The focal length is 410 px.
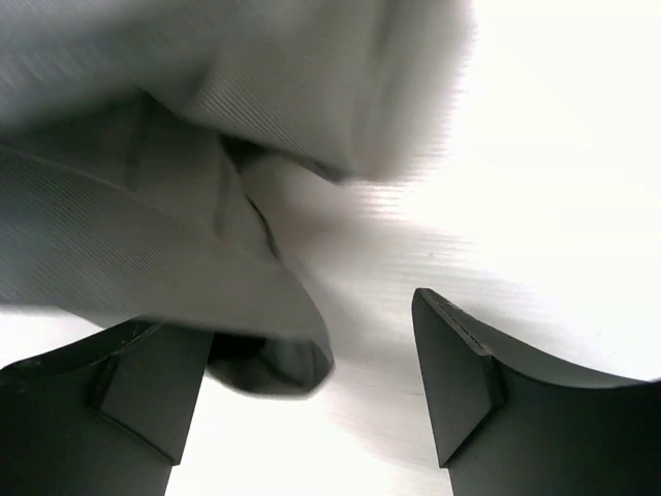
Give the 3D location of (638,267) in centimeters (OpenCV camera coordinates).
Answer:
(14.4, 0.6, 18.8)

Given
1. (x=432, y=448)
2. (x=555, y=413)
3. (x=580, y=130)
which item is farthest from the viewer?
(x=432, y=448)

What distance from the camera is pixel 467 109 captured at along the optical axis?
0.658 ft

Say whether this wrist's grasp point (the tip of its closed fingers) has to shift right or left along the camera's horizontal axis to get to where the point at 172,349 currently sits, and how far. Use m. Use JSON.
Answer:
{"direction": "left", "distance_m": 0.037}

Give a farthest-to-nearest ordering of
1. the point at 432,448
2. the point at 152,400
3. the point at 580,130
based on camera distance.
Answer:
the point at 432,448 > the point at 580,130 > the point at 152,400

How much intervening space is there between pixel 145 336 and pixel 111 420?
21mm

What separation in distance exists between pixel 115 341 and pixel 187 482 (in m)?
0.254

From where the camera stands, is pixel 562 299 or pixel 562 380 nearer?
pixel 562 380

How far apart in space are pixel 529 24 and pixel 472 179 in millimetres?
75

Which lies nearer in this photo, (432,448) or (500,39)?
(500,39)

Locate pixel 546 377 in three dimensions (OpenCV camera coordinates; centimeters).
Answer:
(3.7, 2.1, 6.9)

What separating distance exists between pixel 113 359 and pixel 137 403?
0.015m

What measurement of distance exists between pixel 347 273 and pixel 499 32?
143 mm

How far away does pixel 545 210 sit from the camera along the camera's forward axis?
19.6 cm

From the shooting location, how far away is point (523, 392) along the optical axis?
67mm

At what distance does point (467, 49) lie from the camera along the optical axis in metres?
0.197

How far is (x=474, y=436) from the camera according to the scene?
0.088 m

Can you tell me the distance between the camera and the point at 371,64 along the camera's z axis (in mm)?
186

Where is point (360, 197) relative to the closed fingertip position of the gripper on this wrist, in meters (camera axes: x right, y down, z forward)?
(0.022, -0.048, 0.073)

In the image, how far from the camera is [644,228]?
0.607ft

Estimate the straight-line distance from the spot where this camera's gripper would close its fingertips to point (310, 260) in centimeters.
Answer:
8.8

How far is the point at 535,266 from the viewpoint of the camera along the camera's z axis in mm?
201

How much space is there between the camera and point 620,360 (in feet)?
0.641

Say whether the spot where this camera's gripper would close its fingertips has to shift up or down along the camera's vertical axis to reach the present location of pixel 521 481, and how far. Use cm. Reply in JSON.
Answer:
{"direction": "down", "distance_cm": 2.5}

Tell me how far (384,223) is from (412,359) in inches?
3.05

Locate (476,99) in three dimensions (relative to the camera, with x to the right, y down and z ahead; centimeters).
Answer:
(7.2, -7.7, 19.9)
